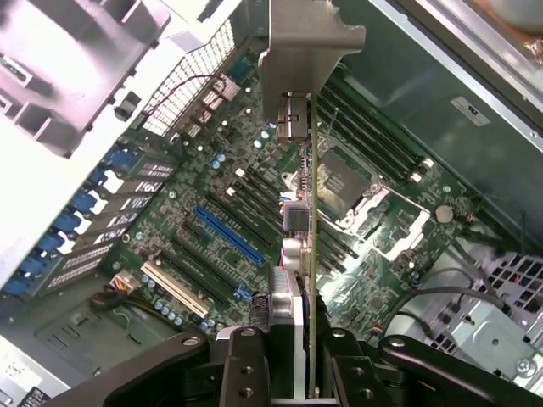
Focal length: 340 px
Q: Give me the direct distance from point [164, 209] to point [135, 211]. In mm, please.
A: About 31mm.
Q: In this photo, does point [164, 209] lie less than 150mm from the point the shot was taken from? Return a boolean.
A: False
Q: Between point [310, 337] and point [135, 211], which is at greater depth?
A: Point [135, 211], it's more distant.
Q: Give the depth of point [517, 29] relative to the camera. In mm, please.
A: It's roughly 374mm from the lens.
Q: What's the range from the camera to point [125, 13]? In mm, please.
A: Approximately 332mm.
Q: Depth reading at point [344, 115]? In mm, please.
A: Estimated at 358mm.
